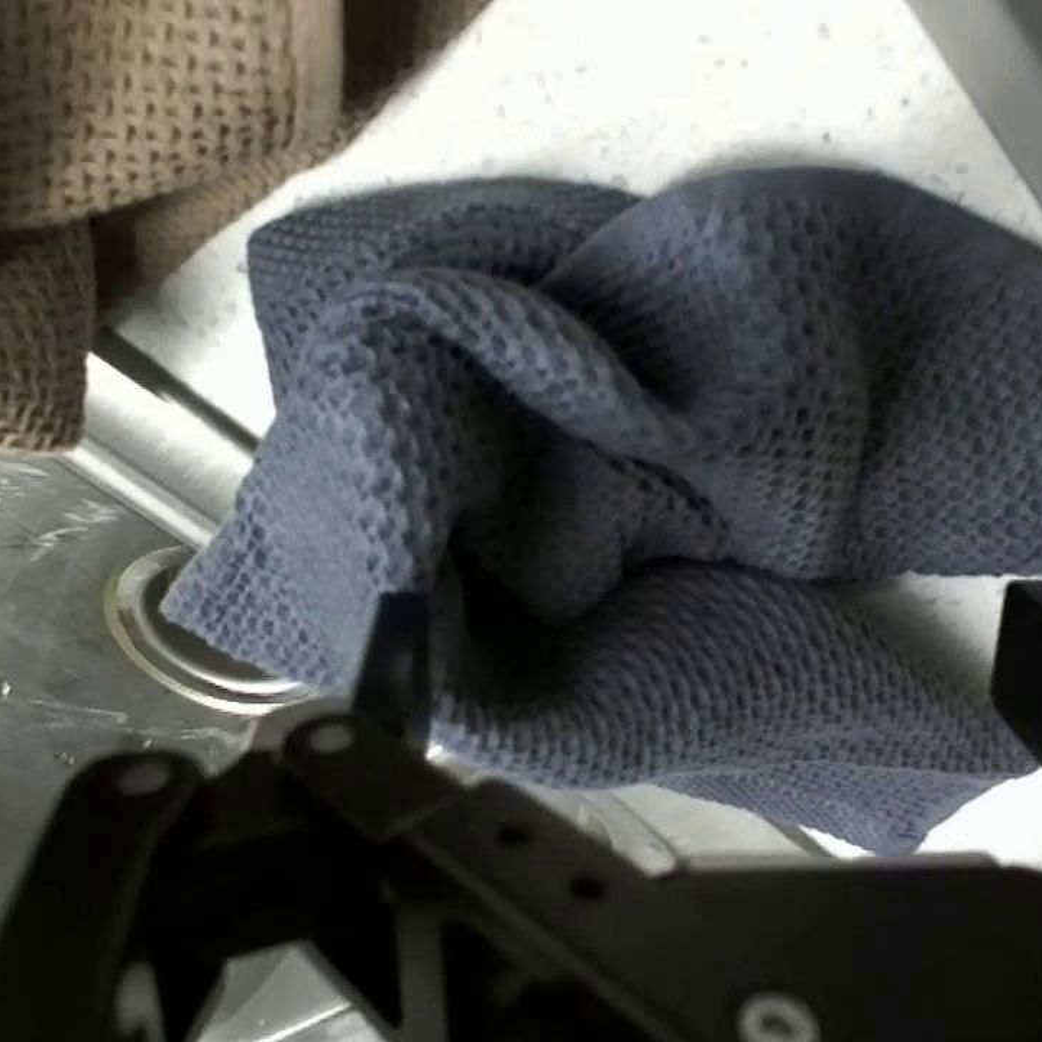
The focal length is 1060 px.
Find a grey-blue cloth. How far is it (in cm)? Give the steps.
Location: (708, 400)
Endpoints: (627, 782), (770, 170)
Size in the image = √((770 - 627)² + (782 - 170)²) = 628 px
Actual size ≈ 12.2 cm
Distance from the camera = focal length · actual size / size in the image = 1060 · 12.2 / 628 = 20.6 cm
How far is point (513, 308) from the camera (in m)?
0.183
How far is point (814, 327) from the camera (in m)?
0.191
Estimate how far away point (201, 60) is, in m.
0.164
